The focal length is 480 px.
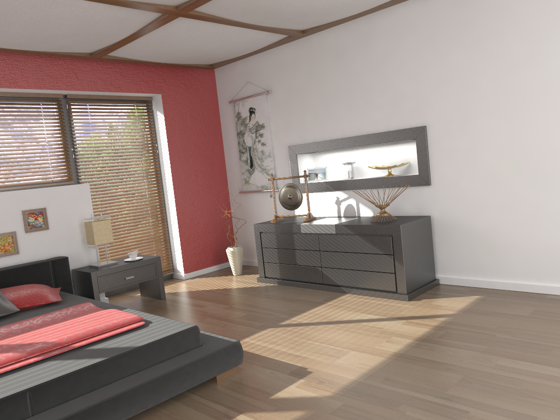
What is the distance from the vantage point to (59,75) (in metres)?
4.59

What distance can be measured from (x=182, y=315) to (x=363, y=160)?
232 cm

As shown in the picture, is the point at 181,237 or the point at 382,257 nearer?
the point at 382,257

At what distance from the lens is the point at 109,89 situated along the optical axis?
495 cm

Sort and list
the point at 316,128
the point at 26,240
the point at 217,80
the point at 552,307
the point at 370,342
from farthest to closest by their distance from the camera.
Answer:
the point at 217,80 → the point at 316,128 → the point at 26,240 → the point at 552,307 → the point at 370,342

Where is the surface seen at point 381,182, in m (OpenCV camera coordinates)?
(0.94, -0.25, 4.48)

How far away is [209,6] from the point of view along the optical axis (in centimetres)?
357

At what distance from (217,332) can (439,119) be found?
248 cm

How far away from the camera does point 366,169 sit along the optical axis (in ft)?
16.0

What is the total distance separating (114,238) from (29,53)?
195cm

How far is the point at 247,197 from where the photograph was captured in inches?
229

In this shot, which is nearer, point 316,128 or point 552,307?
point 552,307

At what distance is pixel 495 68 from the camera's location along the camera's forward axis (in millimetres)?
3674

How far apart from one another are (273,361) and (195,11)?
2.58m

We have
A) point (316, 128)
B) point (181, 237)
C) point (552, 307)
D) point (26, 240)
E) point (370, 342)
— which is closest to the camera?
point (370, 342)

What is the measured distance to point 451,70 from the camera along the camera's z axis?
3.90 m

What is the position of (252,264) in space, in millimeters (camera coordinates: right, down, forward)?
(-336, 661, 5895)

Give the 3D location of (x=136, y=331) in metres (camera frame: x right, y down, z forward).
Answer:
(-0.82, 0.70, 2.78)

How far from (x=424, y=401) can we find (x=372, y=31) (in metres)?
3.26

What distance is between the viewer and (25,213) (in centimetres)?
426

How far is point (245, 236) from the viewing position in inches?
234

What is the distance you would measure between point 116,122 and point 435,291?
3.62 meters

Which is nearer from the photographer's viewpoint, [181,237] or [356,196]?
[356,196]
